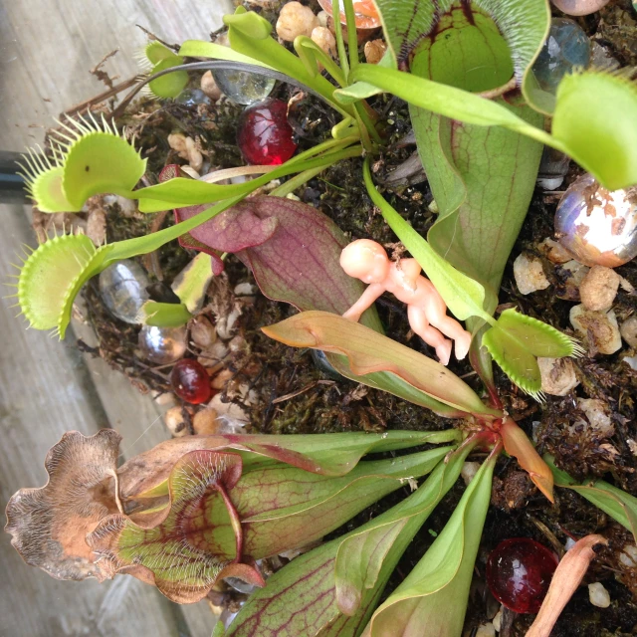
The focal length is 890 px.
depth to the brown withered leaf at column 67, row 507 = 6.2 in
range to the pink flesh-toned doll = 6.2 in
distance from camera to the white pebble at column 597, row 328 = 6.0 in
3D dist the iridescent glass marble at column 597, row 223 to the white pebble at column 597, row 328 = 0.8 in
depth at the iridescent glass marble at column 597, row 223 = 5.6 in
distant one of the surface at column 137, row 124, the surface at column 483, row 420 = the surface at column 137, row 124
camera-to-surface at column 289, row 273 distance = 6.5 in
